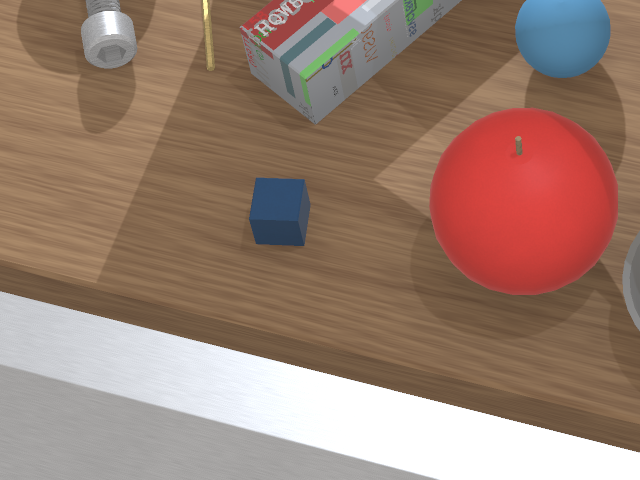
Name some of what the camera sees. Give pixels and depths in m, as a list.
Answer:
- block (280, 211): 0.962 m

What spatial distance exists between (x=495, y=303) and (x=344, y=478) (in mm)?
676

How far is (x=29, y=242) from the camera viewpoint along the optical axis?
3.269 ft

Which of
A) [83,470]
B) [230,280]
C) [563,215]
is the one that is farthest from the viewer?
[83,470]

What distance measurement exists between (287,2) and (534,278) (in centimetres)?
18.7

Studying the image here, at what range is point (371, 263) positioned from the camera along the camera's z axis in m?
0.97

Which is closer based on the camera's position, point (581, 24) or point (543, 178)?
point (543, 178)

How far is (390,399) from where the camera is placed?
1.64 m

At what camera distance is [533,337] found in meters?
0.94

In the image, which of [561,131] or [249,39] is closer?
[561,131]

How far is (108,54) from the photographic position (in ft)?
3.41

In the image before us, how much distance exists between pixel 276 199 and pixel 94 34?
0.426 ft

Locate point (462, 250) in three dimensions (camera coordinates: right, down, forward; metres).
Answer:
(0.059, 0.004, 0.911)

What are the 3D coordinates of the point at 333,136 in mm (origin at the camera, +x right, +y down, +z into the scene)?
(6, -47, 1006)

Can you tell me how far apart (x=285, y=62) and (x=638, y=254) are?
0.18m

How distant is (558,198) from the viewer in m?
0.89

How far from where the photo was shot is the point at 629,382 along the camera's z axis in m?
0.92

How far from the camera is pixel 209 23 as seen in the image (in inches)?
41.20
